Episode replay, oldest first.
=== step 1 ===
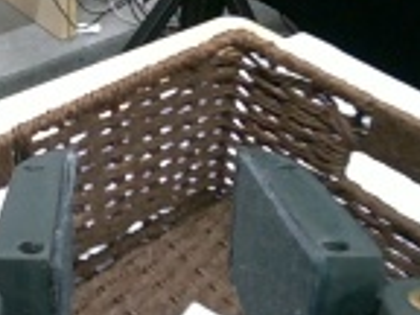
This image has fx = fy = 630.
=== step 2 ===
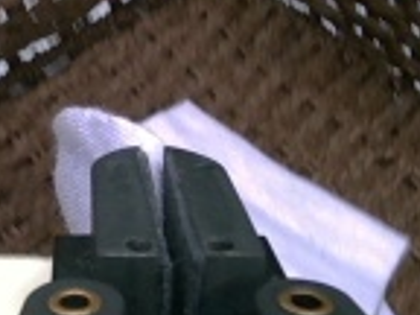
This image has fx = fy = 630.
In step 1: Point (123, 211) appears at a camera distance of 36 cm.
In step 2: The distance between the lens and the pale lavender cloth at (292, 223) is 20 cm.
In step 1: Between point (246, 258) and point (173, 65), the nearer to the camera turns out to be point (246, 258).
